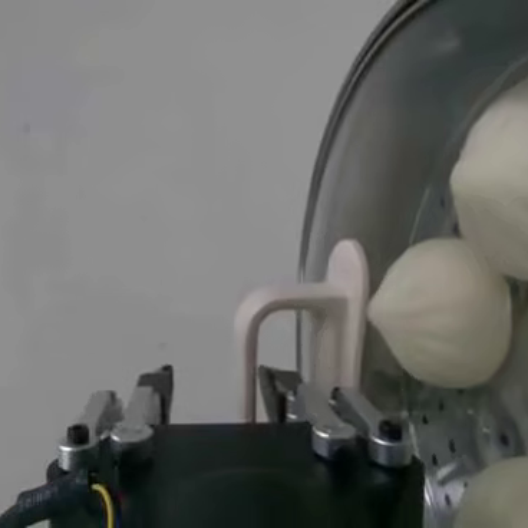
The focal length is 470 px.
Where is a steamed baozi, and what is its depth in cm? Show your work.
Position in the image: (441, 299)
Opposite edges: (394, 264), (497, 367)
Span in pixels = √((497 - 394)² + (367 - 264)²) = 146 px
Physical span ≈ 6.8 cm
Depth = focal length × physical span / span in pixels = 470 × 6.8 / 146 = 21.9 cm
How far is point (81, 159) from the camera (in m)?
0.474
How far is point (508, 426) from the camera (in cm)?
22.2
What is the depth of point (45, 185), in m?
0.477
